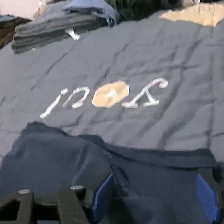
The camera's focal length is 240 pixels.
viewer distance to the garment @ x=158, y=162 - 0.190 metres
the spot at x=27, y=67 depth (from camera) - 0.602 metres
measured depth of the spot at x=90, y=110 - 0.341 metres
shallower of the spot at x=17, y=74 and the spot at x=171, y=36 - The spot at x=171, y=36
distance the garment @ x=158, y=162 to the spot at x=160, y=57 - 0.262 metres
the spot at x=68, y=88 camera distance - 0.420 metres
